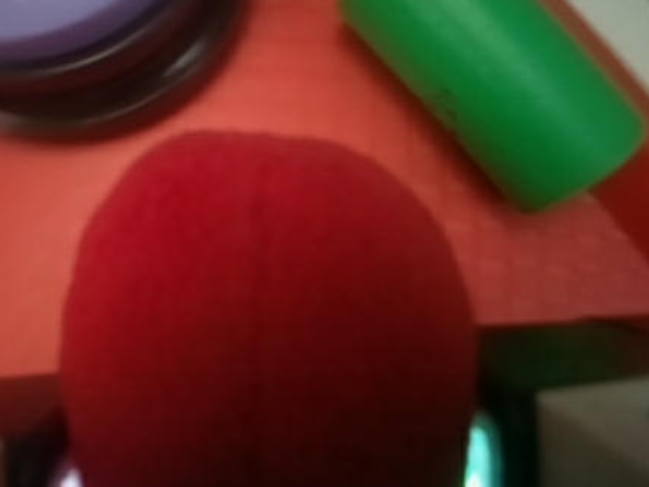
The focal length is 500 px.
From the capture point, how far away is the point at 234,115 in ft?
0.372

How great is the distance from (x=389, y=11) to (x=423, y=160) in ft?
0.113

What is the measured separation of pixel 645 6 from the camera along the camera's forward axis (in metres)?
0.137

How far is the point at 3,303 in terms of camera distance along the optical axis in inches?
3.99

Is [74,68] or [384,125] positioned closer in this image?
[74,68]

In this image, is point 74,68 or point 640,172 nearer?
point 74,68

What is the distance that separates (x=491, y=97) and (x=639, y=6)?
0.245 ft

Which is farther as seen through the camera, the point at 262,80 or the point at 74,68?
the point at 262,80

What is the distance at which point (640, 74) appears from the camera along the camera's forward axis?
0.440ft

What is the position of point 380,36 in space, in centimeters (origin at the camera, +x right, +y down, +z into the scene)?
(1.2, -4.5, 10.7)

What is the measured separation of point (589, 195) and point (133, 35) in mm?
110

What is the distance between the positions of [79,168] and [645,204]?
0.133 metres

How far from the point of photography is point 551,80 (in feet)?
0.320

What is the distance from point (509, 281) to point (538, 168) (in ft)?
0.094

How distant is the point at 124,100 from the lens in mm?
98

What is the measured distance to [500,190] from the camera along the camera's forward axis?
120mm

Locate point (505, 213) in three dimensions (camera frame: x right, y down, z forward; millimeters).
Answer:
(43, -7, 121)

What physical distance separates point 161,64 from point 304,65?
36 millimetres

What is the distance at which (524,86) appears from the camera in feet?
0.322

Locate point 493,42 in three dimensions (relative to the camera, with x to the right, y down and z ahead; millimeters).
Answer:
(33, -39, 98)

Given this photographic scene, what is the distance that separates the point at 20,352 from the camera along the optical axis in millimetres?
101
